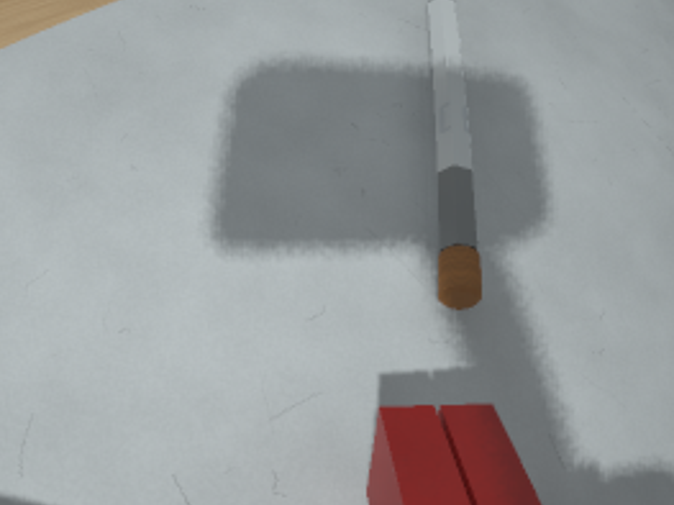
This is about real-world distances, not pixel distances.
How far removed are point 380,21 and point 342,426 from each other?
0.128 m

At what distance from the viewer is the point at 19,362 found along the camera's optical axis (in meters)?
0.110

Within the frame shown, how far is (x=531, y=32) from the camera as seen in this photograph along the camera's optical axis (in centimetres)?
21.5

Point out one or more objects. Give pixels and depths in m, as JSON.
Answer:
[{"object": "pencil", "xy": [452, 162], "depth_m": 0.155}]

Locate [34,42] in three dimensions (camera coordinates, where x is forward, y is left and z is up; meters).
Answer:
(0.151, 0.080, 0.057)

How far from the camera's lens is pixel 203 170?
0.144m

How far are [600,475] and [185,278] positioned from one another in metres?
0.103

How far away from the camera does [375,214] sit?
152mm

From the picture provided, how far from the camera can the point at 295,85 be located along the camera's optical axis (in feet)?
0.547

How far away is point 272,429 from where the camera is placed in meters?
0.118

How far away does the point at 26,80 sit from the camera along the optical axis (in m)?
0.144

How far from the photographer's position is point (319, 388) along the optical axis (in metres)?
0.125

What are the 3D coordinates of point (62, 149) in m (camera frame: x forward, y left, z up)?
(0.137, 0.063, 0.024)
